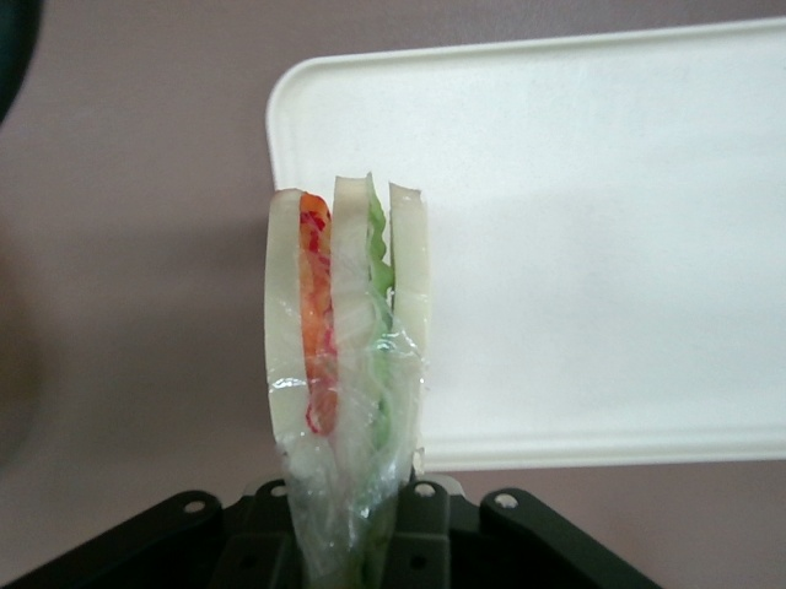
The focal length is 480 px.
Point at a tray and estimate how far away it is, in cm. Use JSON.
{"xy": [576, 246], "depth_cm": 29.2}
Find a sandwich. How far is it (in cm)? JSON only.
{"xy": [350, 356], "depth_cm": 13.7}
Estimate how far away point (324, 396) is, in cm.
13.3
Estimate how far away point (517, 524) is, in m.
0.102
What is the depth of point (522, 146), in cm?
27.5
